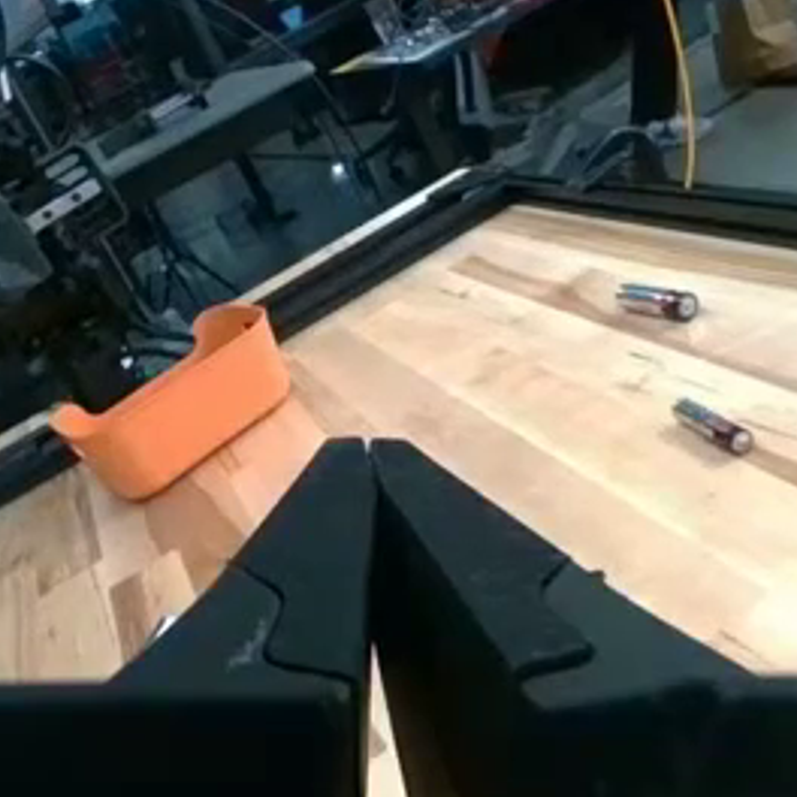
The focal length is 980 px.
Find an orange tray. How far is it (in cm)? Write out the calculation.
Location: (140, 442)
Endpoints: (87, 463), (274, 340)
Apparent size = √((274 - 87)² + (463 - 340)²) = 224 px
Actual size ≈ 14.4 cm
Distance from the camera = focal length · actual size / apparent size = 980 · 14.4 / 224 = 63.0 cm
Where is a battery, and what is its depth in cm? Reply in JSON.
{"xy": [704, 421], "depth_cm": 41.6}
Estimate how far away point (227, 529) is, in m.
0.55
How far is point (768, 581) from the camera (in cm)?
33.1
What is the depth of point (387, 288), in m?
0.78
